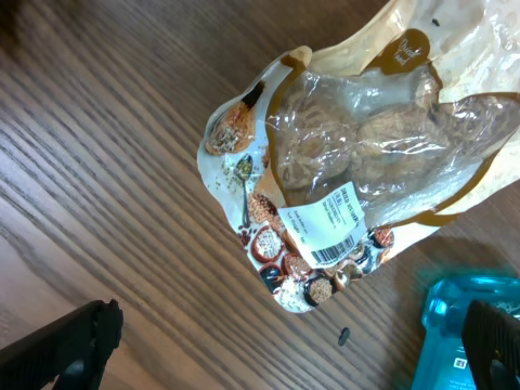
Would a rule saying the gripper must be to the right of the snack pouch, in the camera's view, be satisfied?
no

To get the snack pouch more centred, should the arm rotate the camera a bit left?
no

